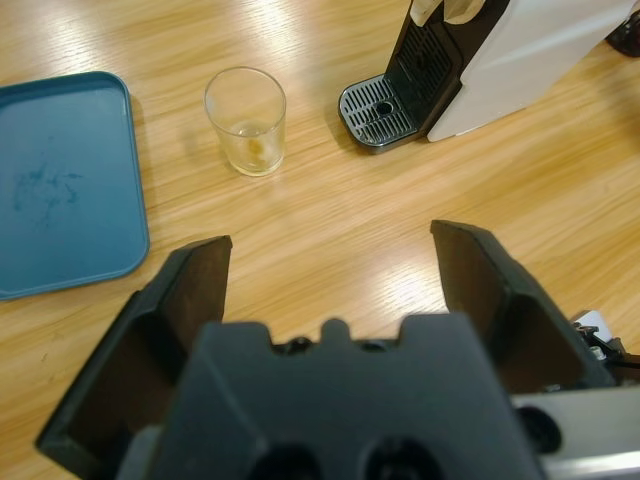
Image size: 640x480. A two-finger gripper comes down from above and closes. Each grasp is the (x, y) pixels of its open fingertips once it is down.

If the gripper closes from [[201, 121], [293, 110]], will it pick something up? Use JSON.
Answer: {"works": true}

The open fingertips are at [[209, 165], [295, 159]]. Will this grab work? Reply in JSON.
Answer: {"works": false, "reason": "slips"}

